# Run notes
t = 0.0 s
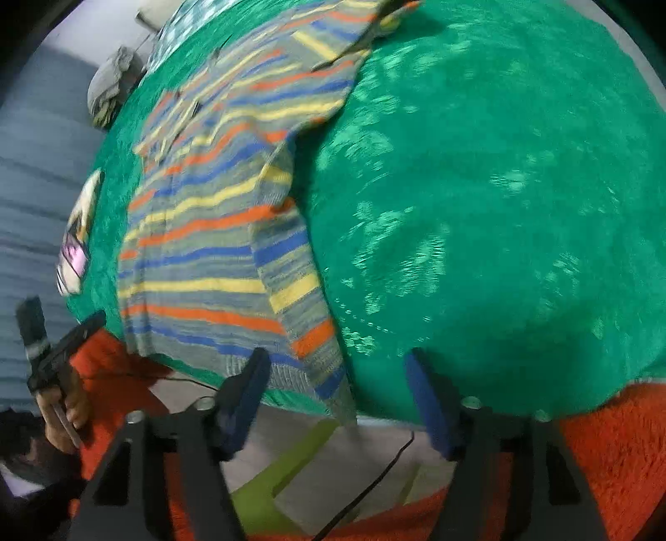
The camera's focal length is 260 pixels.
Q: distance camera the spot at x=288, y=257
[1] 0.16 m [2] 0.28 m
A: 1
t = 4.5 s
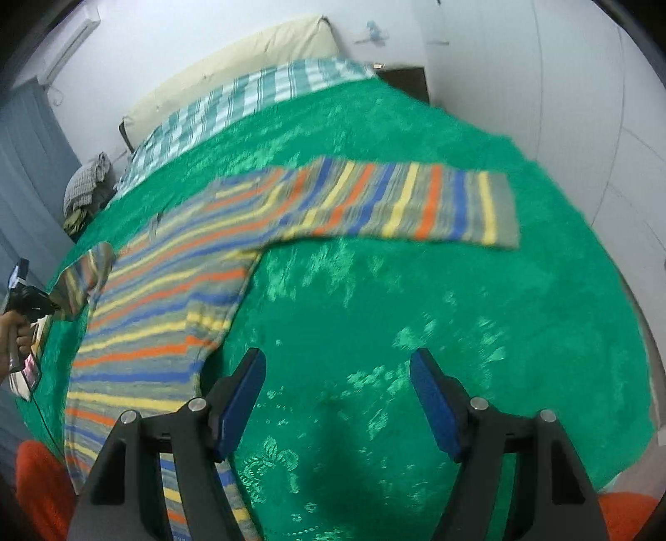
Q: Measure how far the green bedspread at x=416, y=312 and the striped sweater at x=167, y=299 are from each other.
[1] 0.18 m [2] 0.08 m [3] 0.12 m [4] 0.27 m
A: 4
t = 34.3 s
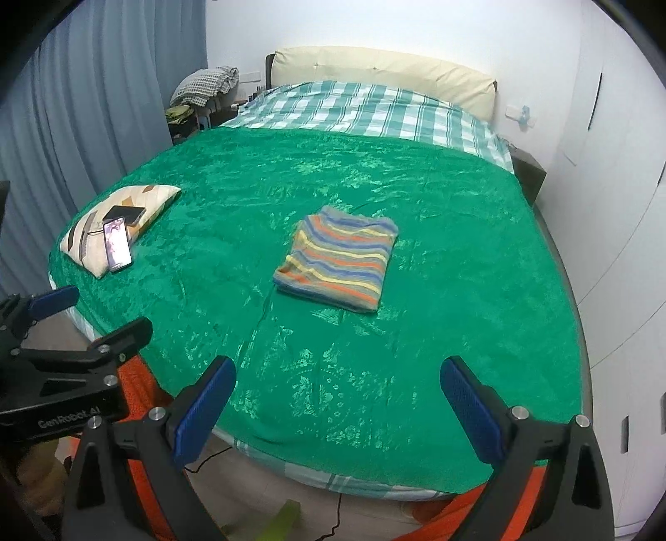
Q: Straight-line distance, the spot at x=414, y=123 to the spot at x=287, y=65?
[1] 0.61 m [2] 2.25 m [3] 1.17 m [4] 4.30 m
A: 3
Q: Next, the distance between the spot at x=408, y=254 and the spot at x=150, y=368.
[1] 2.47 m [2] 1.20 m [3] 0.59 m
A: 3
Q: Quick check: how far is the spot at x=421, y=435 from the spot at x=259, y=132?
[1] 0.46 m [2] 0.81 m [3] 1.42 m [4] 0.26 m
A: 3
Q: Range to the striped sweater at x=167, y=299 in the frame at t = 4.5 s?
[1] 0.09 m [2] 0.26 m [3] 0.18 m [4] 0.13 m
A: 2
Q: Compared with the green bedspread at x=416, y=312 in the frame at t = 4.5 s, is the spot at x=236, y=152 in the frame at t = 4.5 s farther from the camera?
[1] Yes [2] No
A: 1
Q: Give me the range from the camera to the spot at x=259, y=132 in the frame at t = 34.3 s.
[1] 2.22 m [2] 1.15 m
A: 2
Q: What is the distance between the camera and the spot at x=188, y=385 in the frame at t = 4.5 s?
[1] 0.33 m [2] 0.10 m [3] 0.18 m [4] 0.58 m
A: 3
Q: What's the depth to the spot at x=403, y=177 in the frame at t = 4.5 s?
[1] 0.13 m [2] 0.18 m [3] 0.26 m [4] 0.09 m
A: 3
